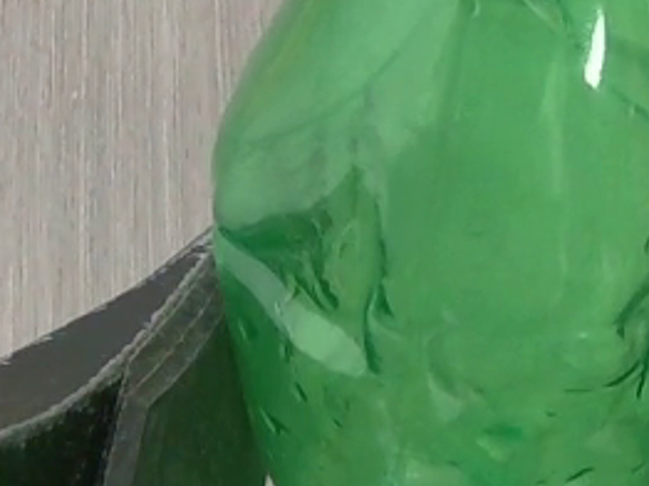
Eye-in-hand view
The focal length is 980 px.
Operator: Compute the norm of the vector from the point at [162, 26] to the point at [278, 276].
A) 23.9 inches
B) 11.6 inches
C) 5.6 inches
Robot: B) 11.6 inches
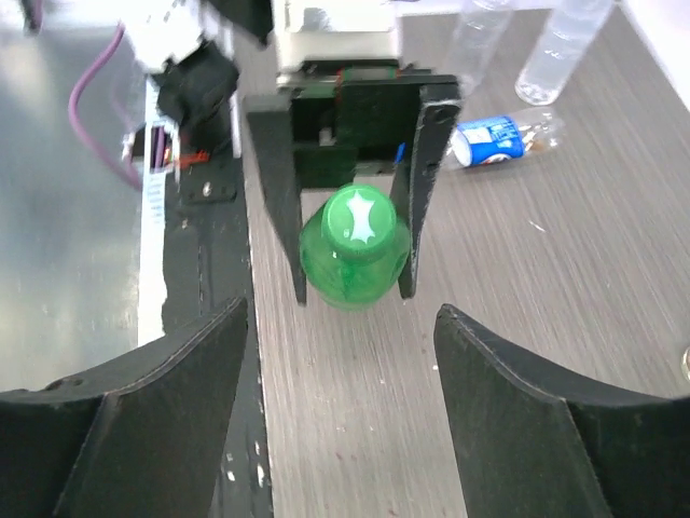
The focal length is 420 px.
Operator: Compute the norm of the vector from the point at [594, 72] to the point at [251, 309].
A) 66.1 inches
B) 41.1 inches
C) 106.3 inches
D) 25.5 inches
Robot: D) 25.5 inches
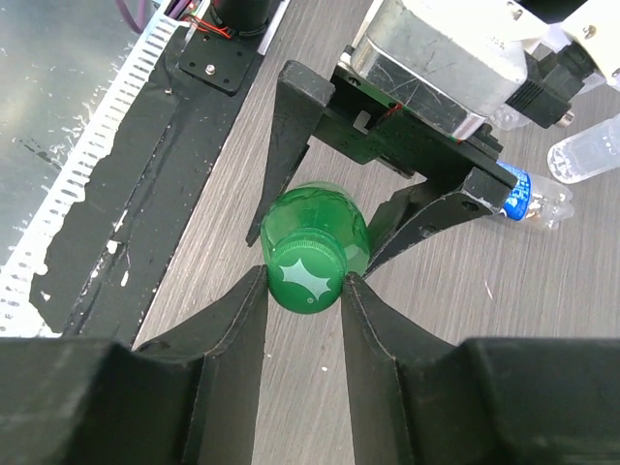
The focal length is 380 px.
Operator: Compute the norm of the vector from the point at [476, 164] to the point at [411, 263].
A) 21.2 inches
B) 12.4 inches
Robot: B) 12.4 inches
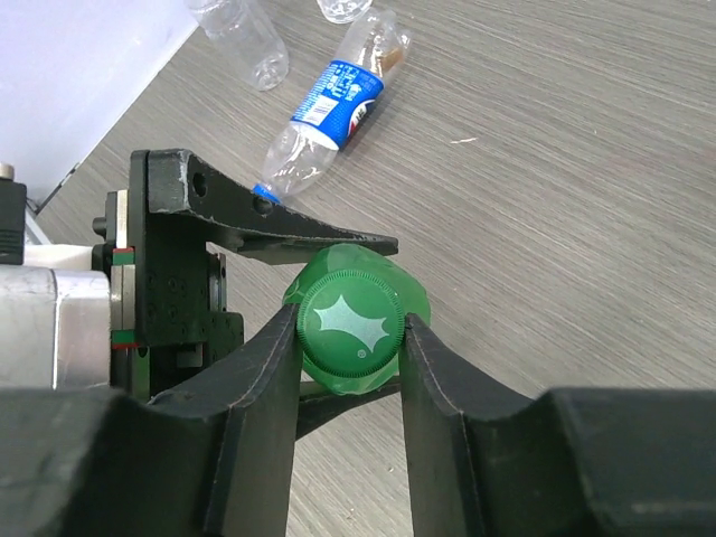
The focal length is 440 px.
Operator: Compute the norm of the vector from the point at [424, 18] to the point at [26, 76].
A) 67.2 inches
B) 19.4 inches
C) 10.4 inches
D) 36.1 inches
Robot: B) 19.4 inches
